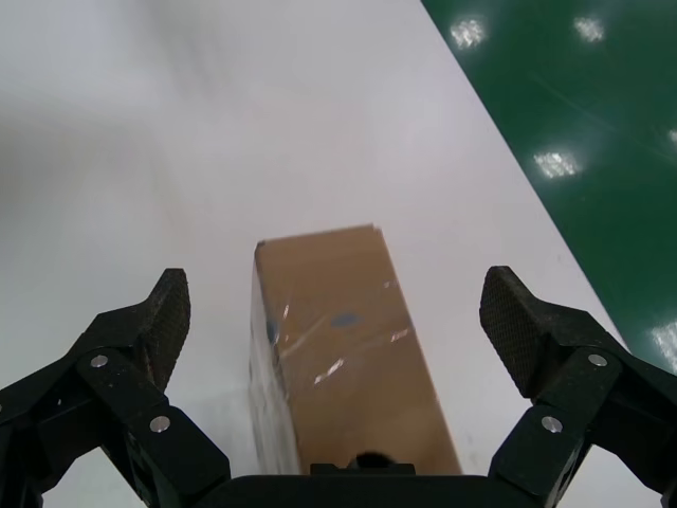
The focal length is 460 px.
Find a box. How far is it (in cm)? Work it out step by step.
Location: (344, 404)
Opposite edges: (325, 233), (357, 456)
Apparent size = √((357 - 325)² + (456 - 233)²) = 225 px
Actual size ≈ 8.1 cm
Distance from the camera = focal length · actual size / apparent size = 460 · 8.1 / 225 = 16.6 cm
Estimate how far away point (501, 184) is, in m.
0.502
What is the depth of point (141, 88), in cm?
52.3
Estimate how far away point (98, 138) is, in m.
0.489
